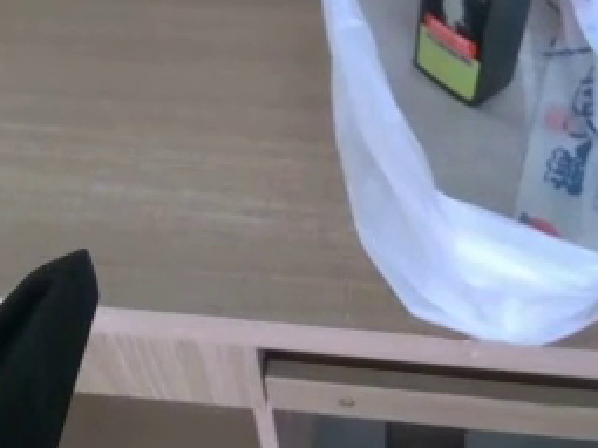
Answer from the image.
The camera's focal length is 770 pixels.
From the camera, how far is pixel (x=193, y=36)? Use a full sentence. The camera is separated from pixel (x=193, y=36) by 22.7 inches.
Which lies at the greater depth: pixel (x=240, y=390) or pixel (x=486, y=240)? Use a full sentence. Out of pixel (x=240, y=390) and pixel (x=486, y=240), the one further from the camera is pixel (x=240, y=390).
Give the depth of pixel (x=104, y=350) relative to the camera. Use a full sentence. Pixel (x=104, y=350) appears at a camera distance of 20.0 inches.
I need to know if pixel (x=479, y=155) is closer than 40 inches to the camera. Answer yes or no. yes
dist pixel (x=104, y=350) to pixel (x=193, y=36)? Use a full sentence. The distance separating pixel (x=104, y=350) and pixel (x=193, y=36) is roughly 9.2 inches.
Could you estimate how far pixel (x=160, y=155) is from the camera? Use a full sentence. Pixel (x=160, y=155) sits 19.8 inches from the camera.
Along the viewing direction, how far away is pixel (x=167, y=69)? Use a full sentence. The camera depth at pixel (x=167, y=69) is 21.9 inches.
